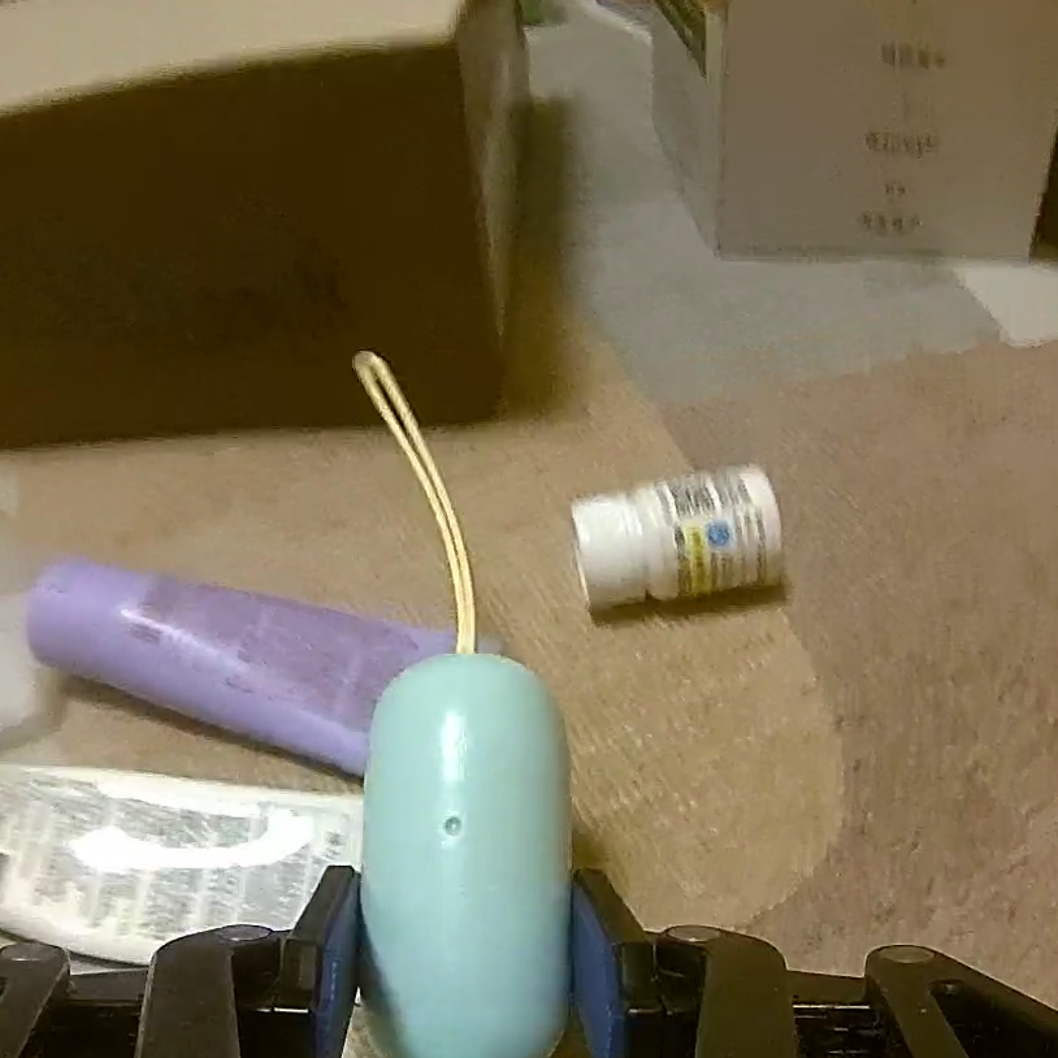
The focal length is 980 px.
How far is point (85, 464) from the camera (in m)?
0.29
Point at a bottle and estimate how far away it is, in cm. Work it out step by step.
Location: (681, 534)
Opposite edges: (574, 555), (781, 524)
Size in pixels = sqrt((781 - 574)^2 + (555 - 524)^2) = 209 px
Physical size: about 4.8 cm
Depth = focal length * physical size / size in pixels = 980 * 4.8 / 209 = 22.5 cm
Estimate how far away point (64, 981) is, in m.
0.09
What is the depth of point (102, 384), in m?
0.27
